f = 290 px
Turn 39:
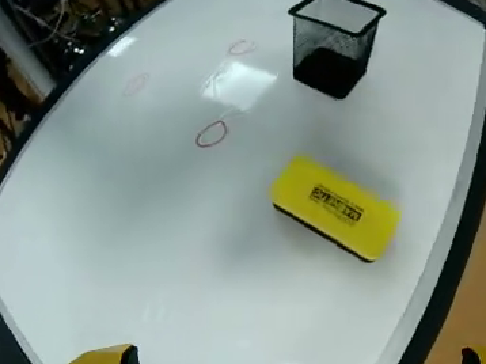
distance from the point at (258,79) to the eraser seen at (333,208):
0.20 m
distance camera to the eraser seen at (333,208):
0.23 m
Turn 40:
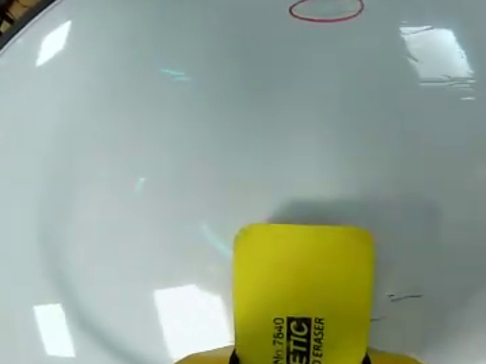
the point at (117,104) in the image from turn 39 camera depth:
0.37 m
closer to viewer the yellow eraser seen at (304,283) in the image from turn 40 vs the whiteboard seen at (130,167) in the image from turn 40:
the yellow eraser
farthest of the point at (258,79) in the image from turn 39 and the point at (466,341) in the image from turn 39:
the point at (466,341) in the image from turn 39
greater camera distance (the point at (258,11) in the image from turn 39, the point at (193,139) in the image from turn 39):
the point at (258,11) in the image from turn 39
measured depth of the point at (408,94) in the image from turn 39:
0.30 m
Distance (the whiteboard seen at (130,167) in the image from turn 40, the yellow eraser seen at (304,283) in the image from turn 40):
0.11 m
